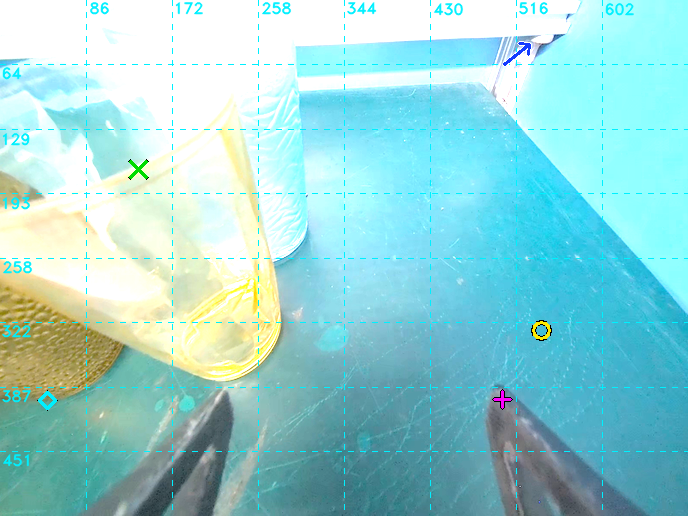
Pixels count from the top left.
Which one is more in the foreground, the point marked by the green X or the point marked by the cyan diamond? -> The point marked by the green X.
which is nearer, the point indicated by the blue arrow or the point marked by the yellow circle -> The point marked by the yellow circle.
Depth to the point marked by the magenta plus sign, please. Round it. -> 9 centimeters.
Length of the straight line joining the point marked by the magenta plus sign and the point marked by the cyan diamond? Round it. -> 23 centimeters.
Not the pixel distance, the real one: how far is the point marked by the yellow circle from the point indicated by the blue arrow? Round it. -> 36 centimeters.
